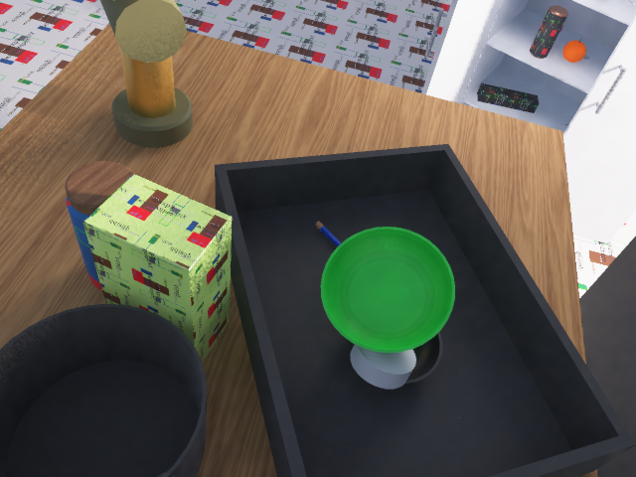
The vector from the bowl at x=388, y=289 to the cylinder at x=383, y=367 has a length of 3.4 in.
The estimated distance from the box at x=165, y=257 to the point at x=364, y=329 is 8.5 in.
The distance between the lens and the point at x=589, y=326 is 44.1 in.
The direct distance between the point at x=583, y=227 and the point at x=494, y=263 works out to 46.9 in.
